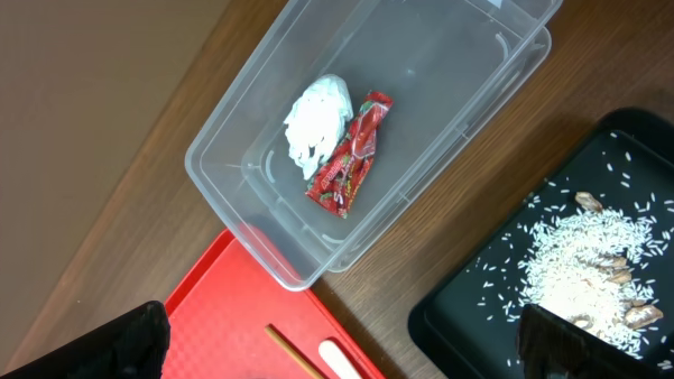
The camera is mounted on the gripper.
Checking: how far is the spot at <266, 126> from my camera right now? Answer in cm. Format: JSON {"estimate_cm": 43.2}
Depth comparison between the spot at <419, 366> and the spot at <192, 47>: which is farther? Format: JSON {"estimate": "spot at <192, 47>"}
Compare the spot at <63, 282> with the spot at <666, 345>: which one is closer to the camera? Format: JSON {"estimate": "spot at <666, 345>"}
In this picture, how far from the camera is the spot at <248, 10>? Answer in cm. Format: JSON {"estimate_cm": 46.3}
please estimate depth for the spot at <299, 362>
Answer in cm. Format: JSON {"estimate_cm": 41.7}
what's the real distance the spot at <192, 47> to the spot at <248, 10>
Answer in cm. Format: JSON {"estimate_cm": 9.2}
